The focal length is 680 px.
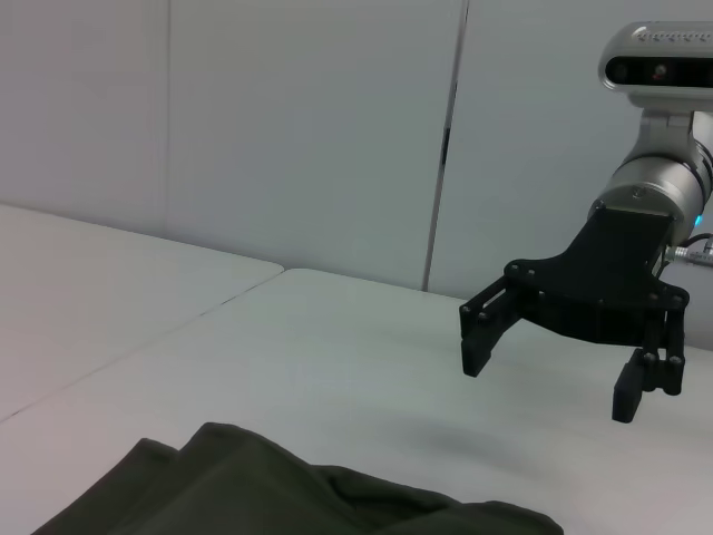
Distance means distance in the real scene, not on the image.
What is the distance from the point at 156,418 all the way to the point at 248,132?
47.6cm

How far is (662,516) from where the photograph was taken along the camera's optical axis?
0.437m

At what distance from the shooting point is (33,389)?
51.2 centimetres

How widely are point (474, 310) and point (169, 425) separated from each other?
23.1cm

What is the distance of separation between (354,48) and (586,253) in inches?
19.20

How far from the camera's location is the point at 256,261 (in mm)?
892

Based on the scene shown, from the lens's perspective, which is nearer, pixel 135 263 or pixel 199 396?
pixel 199 396

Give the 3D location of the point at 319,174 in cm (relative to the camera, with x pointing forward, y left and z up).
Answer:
(85.9, 3.8, 12.2)

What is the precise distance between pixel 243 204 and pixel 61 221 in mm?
285

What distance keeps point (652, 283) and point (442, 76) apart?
473 mm

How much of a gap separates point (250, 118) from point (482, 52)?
0.297 meters

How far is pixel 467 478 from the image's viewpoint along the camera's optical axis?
1.497ft

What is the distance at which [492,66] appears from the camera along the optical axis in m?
0.768

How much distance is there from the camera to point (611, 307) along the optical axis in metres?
0.371

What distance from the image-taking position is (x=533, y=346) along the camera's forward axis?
0.698 m

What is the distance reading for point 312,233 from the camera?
881 millimetres

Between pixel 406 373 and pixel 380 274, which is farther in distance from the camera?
pixel 380 274

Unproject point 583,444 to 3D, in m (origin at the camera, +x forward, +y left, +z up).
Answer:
(0.516, -0.176, -0.131)

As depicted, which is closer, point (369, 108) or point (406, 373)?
point (406, 373)

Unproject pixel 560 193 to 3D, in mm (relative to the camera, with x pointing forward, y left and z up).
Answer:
(779, -242, 89)

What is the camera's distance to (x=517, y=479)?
0.462 metres
